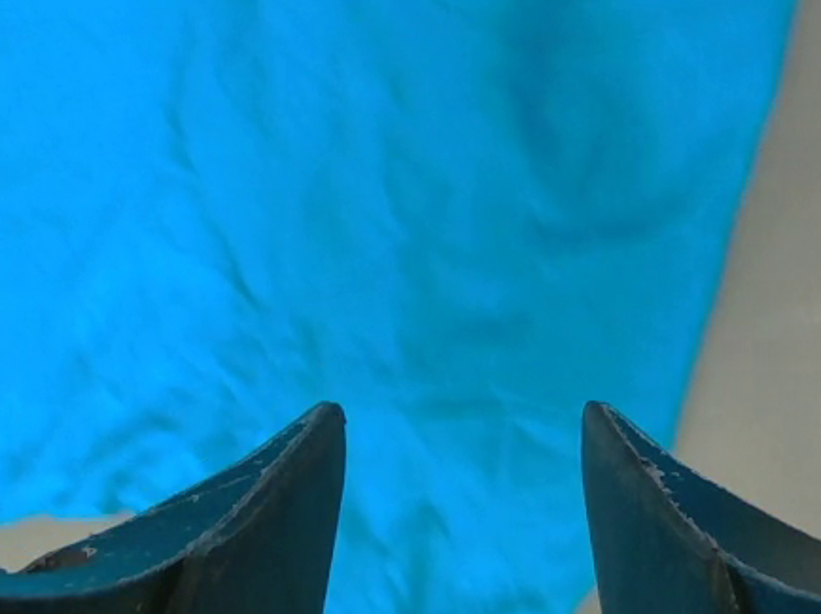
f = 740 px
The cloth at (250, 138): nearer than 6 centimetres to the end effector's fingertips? No
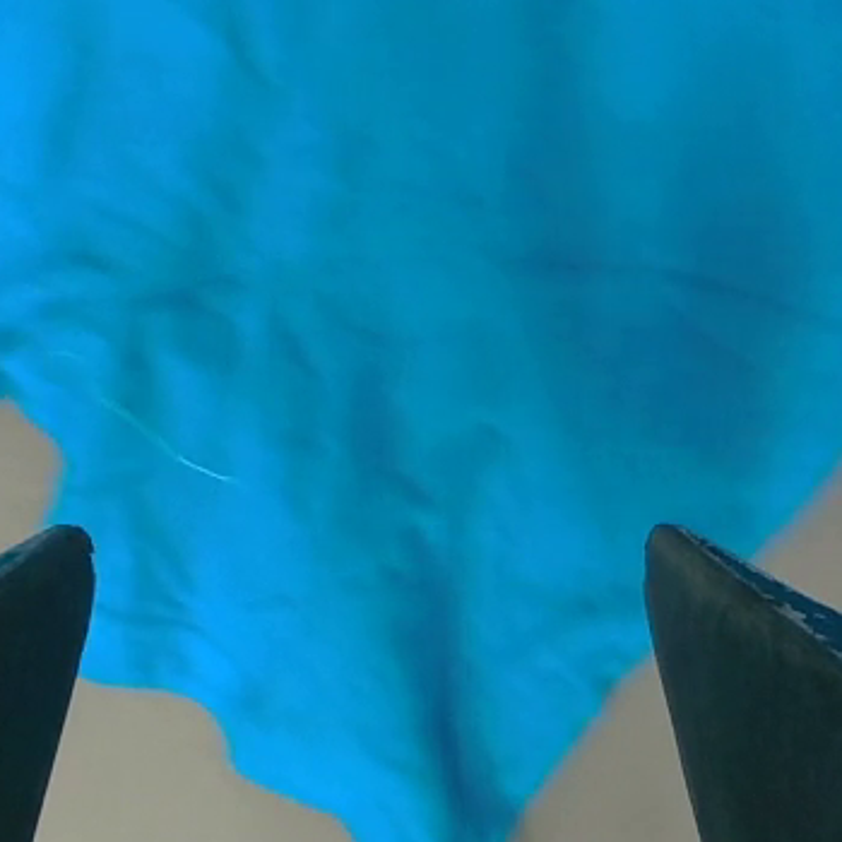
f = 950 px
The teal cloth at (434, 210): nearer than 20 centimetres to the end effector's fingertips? Yes
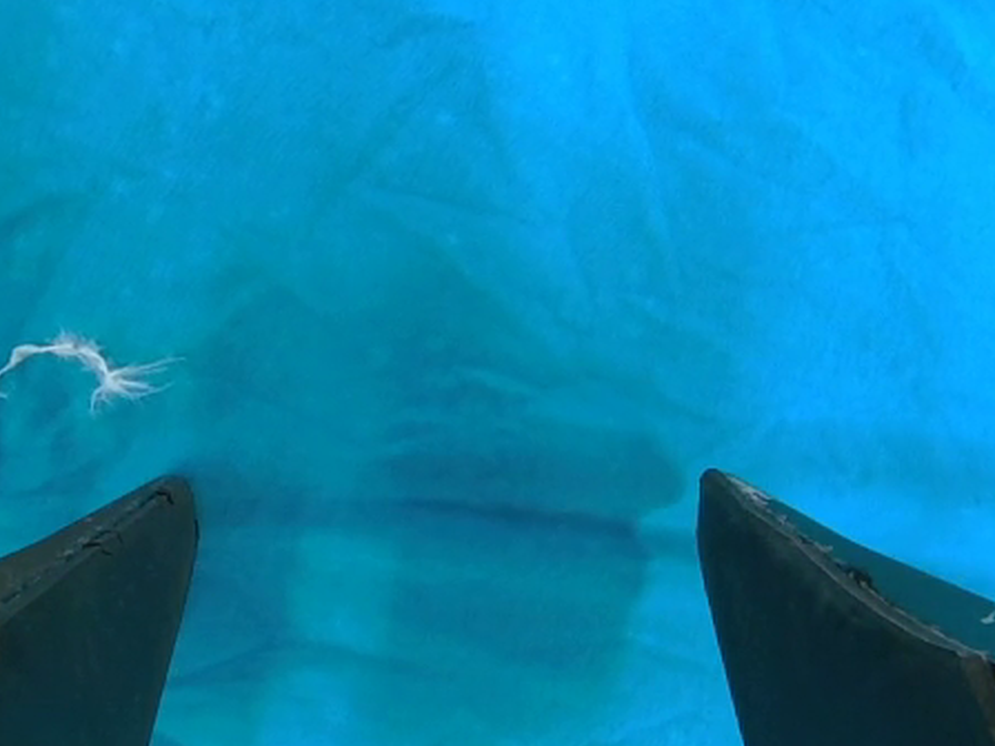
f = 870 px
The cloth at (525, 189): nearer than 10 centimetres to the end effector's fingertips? Yes
